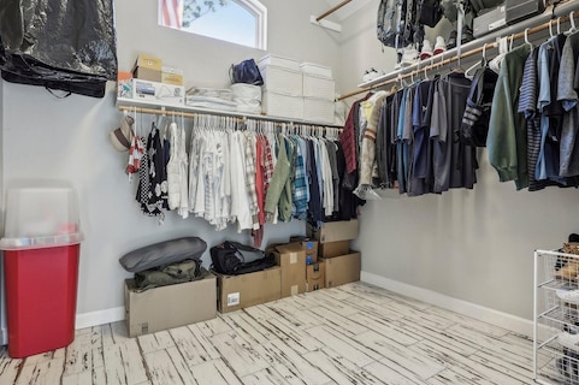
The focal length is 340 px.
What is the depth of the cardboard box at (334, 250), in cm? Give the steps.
Opposite edges: (318, 251), (350, 247)
Physical size ≈ 32.5 cm
Apparent size = √((350 - 318)² + (251 - 247)²) = 32 px
Distance from the camera = focal length × physical size / apparent size = 340 × 32.5 / 32 = 345.3 cm
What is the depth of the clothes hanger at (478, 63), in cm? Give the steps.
Opposite edges: (487, 45), (464, 76)
Physical size ≈ 25.6 cm
Apparent size = √((487 - 464)² + (76 - 45)²) = 39 px
Distance from the camera = focal length × physical size / apparent size = 340 × 25.6 / 39 = 223.2 cm
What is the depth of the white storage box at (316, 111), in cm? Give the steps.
Opposite edges: (301, 112), (335, 112)
Physical size ≈ 31.4 cm
Apparent size = 335 - 301 = 34 px
Distance from the camera = focal length × physical size / apparent size = 340 × 31.4 / 34 = 314.0 cm
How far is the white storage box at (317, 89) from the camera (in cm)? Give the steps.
Opposite edges: (302, 85), (335, 89)
Physical size ≈ 31.1 cm
Apparent size = √((335 - 302)² + (89 - 85)²) = 33 px
Distance from the camera = focal length × physical size / apparent size = 340 × 31.1 / 33 = 320.4 cm
